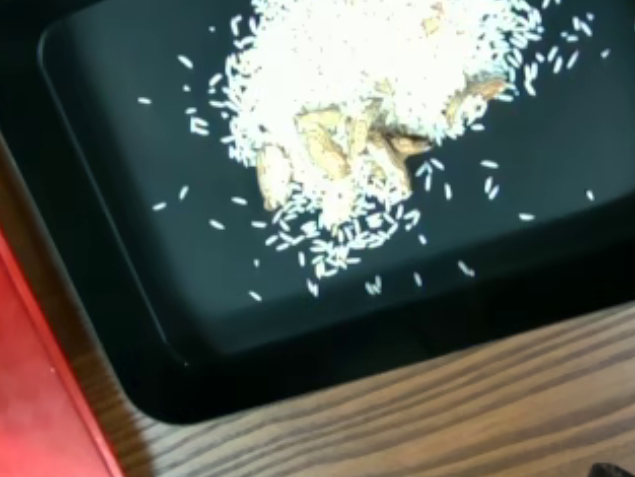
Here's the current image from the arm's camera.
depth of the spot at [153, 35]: 10.5 inches
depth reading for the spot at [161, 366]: 11.9 inches
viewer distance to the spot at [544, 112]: 10.7 inches
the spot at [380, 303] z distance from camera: 11.8 inches
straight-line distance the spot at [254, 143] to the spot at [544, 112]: 4.6 inches
